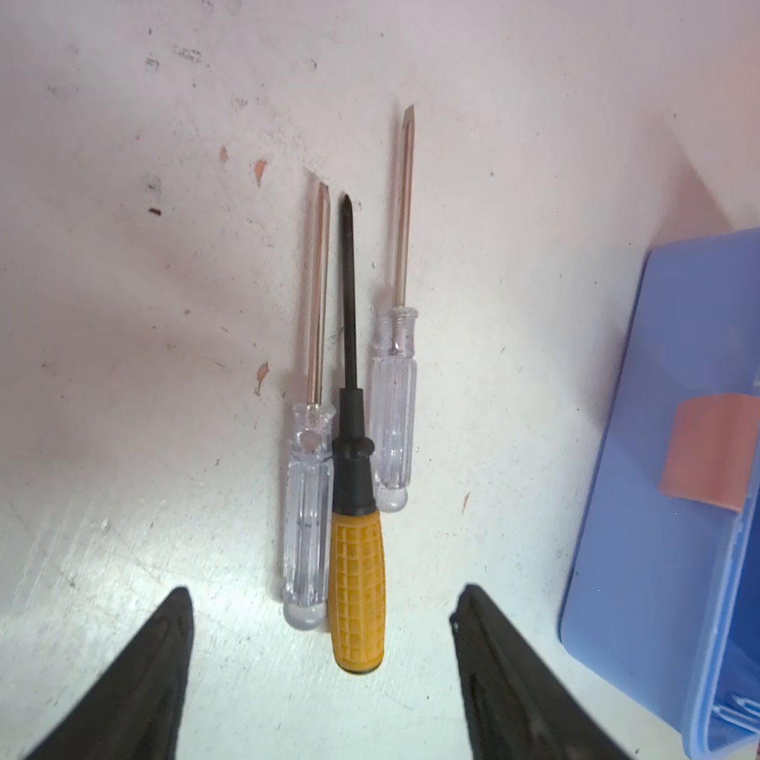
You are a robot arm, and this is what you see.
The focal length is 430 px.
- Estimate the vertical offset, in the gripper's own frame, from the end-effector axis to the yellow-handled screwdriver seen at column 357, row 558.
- 35 mm down.
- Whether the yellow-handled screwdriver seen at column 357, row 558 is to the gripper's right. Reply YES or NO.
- YES.
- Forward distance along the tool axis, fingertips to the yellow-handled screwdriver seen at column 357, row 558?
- 46 mm forward.
